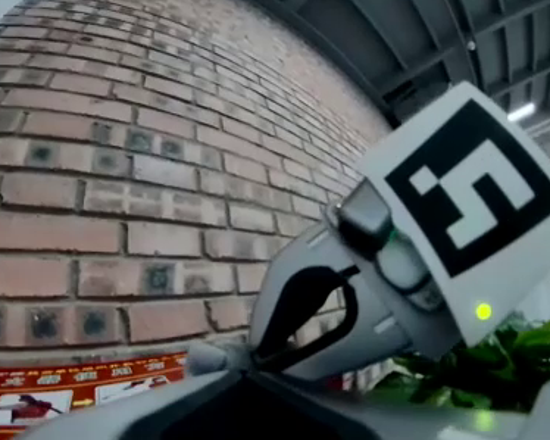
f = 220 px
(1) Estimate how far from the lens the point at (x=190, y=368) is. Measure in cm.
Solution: It's about 11.2 cm away.
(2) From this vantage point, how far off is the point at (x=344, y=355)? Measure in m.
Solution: 0.110 m, roughly.
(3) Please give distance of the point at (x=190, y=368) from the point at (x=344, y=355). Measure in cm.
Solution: About 9.5 cm, straight-line.
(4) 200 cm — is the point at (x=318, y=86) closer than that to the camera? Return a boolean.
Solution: True
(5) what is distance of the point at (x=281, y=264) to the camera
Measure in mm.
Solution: Around 150 mm.
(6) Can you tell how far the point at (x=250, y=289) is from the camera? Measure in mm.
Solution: About 376 mm from the camera.
